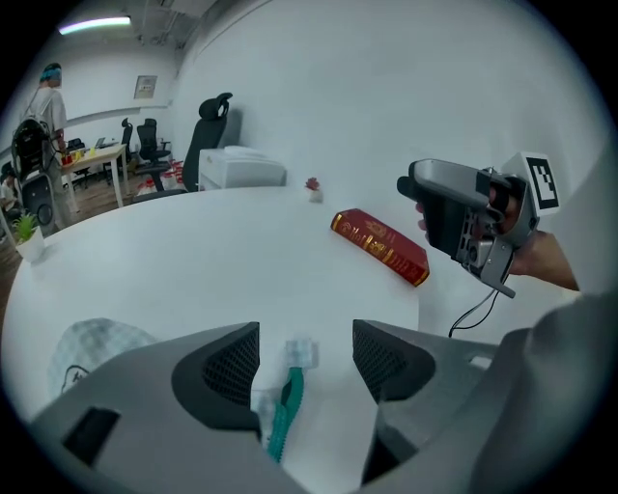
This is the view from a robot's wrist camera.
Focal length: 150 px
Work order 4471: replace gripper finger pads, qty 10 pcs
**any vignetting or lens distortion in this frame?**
Yes, it's a wide fisheye-style view with black, cut-off corners.

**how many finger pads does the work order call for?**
The work order calls for 10 pcs.

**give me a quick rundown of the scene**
A gripper is reaching over a white tabletop holding a thick hardcover book, a teal strap-like item and a couple of small potted plants. Someone's hand on the right holds a second handheld device with a square black-and-white marker. Behind it there's an office area with black chairs, another table and a person standing with a backpack.

**Which is nearer in depth, pixel (305,289) or pixel (190,309)?**
pixel (190,309)

**please estimate depth for the red book near (382,246)
Round it.**
0.33 meters

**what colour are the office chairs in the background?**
Black

